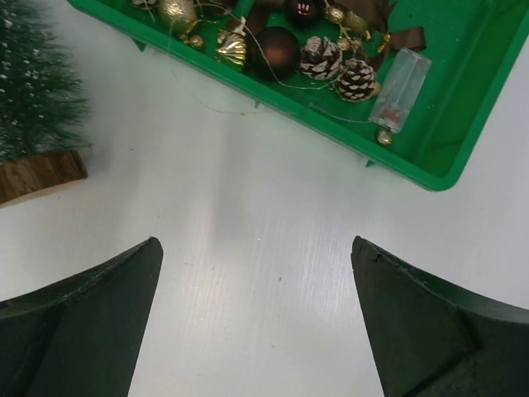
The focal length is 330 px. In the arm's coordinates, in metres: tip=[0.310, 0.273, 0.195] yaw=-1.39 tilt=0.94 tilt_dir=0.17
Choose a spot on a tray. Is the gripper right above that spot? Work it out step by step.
Tray: pixel (463, 149)
Going straight down, the gripper lands at: (256, 233)
Error right in the picture ≈ 0.176 m
Error up in the picture ≈ 0.074 m
Picture right, in the arm's axes = (cos(yaw), sin(yaw)) = (cos(-1.39), sin(-1.39)) = (0.180, -0.984)
Picture up, in the arm's axes = (-sin(yaw), cos(yaw)) = (0.984, 0.180)
Move = error right * picture right + error up * picture up = 0.176 * (0.180, -0.984) + 0.074 * (0.984, 0.180) = (0.104, -0.160) m
Goal = tip + move = (0.310, 0.273) + (0.104, -0.160) = (0.414, 0.113) m
Length of the move = sqrt(0.104^2 + (-0.160)^2) = 0.191 m
Lined up (within 0.02 m)? 0.191 >= 0.02, so no
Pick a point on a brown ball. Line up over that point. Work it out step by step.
Brown ball: pixel (277, 51)
Going straight down, the gripper lands at: (256, 233)
Error right in the picture ≈ 0.017 m
Error up in the picture ≈ 0.162 m
Picture right, in the arm's axes = (cos(yaw), sin(yaw)) = (cos(-1.39), sin(-1.39)) = (0.180, -0.984)
Picture up, in the arm's axes = (-sin(yaw), cos(yaw)) = (0.984, 0.180)
Move = error right * picture right + error up * picture up = 0.017 * (0.180, -0.984) + 0.162 * (0.984, 0.180) = (0.162, 0.012) m
Goal = tip + move = (0.310, 0.273) + (0.162, 0.012) = (0.472, 0.285) m
Length of the move = sqrt(0.162^2 + 0.012^2) = 0.162 m
Lined up before the move (within 0.02 m)? 0.162 >= 0.02, so no
